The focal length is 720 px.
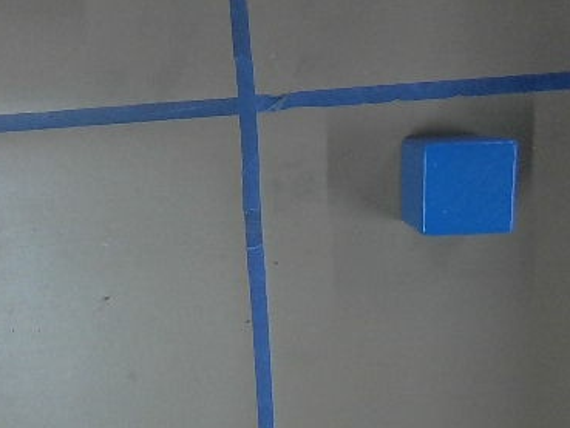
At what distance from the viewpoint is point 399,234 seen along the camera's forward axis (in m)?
0.440

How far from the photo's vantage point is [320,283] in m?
0.441

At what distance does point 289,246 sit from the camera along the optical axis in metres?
0.436

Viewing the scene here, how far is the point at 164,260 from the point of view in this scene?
1.416ft

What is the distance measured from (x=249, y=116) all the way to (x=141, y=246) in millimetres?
101

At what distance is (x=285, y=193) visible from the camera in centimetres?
43.1

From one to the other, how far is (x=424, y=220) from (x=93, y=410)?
0.774 feet

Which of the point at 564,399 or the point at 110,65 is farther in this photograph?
the point at 564,399

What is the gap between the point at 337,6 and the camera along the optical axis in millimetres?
417

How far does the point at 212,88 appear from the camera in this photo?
419 millimetres

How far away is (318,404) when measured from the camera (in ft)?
1.486

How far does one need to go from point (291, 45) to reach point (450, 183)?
0.119m

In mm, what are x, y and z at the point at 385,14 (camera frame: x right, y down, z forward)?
(56, -112, 420)

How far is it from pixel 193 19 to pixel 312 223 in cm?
13.6

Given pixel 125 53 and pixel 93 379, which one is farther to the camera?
pixel 93 379

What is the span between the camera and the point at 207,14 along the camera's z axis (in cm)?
41.2

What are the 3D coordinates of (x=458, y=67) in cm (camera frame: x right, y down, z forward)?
(9.8, -8.3, 42.7)

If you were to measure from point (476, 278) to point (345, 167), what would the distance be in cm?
10.7

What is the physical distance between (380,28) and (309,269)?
0.145 meters

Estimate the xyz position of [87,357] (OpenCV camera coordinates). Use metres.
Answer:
(-0.123, 0.090, 0.437)
